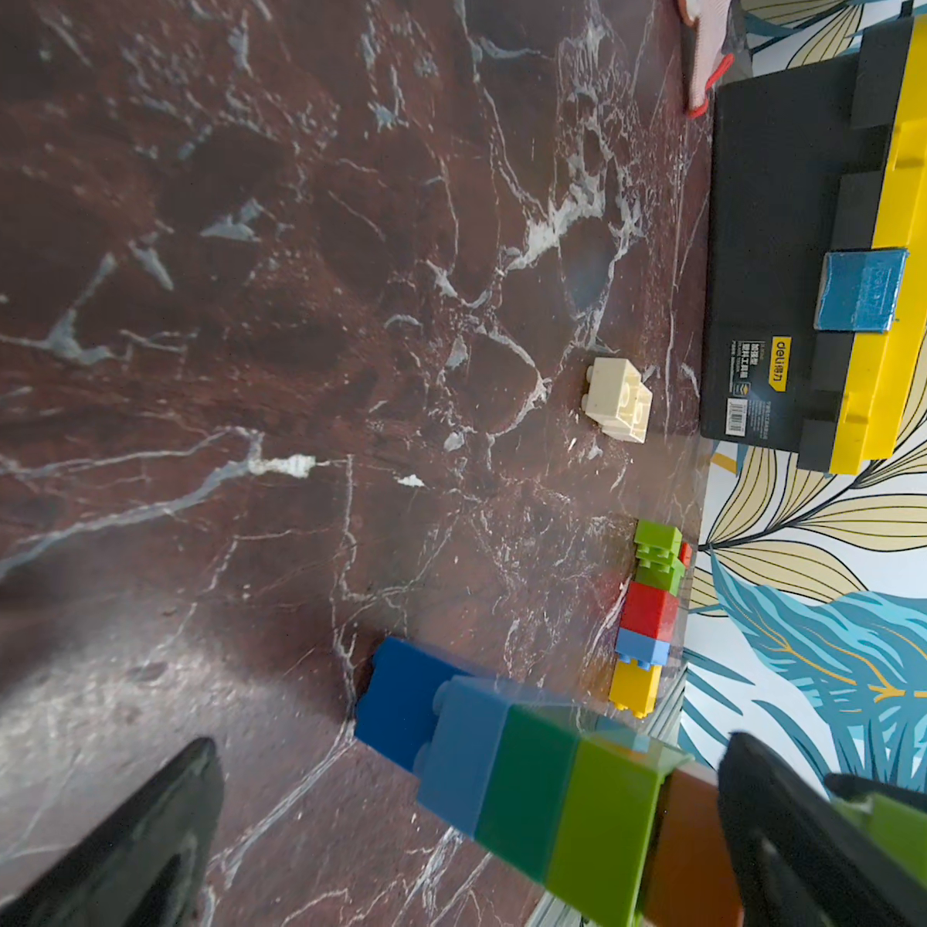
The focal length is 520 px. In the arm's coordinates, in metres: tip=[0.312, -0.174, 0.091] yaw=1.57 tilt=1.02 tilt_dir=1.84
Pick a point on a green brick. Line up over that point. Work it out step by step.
Green brick: at (619, 777)
Going straight down, the gripper lands at: (229, 633)
Offset right in the image ~ 0.033 m
Offset up in the image ~ -0.021 m
Image right, in the arm's axes = (cos(yaw), sin(yaw)) = (cos(1.57), sin(1.57)) = (0.001, 1.000)
Image up, in the arm's axes = (-sin(yaw), cos(yaw)) = (-1.000, 0.001)
Move = offset right * image right + offset up * image up = 0.033 * (0.001, 1.000) + (-0.021) * (-1.000, 0.001) = (0.021, 0.033) m
New position = tip + move = (0.312, -0.174) + (0.021, 0.033) = (0.333, -0.141) m
Length of the move = sqrt(0.021**2 + 0.033**2) = 0.039 m
Lined up to begin with (within 0.02 m)? 0.039 >= 0.02, so no
